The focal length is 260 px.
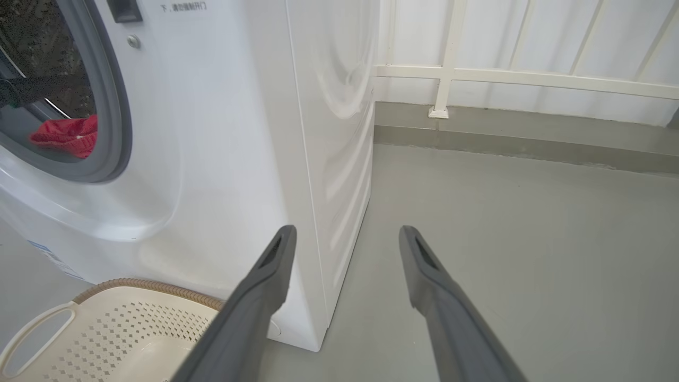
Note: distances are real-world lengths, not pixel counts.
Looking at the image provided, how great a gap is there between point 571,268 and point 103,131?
830mm

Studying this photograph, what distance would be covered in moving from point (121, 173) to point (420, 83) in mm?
1094

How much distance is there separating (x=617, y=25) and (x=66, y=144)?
1.459m

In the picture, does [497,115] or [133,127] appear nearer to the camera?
[133,127]

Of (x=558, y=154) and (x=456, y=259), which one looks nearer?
(x=456, y=259)

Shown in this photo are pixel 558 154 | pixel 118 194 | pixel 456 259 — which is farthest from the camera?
pixel 558 154

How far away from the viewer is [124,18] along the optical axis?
16.6cm

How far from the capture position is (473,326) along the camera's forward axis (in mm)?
63

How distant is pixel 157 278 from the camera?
395mm

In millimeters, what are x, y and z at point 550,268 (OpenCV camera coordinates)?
(468, 124, 558)

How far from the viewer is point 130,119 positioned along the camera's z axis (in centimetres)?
22.6

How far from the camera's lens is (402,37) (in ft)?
3.294

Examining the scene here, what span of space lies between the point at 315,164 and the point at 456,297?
21.8cm

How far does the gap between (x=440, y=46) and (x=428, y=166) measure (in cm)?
49.5

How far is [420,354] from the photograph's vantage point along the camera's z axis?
0.439 m

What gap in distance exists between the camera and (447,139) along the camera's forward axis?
37.54 inches

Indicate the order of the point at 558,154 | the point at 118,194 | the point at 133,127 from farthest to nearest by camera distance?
the point at 558,154 > the point at 118,194 > the point at 133,127

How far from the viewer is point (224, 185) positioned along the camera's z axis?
0.713 ft

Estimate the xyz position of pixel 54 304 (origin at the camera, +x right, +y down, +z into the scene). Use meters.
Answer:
(-0.617, 0.200, 0.535)

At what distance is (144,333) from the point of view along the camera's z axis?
0.457m

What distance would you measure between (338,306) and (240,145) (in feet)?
1.330

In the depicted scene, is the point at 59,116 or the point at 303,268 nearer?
the point at 303,268

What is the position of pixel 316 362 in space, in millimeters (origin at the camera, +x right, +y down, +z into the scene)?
(-36, 253, 436)
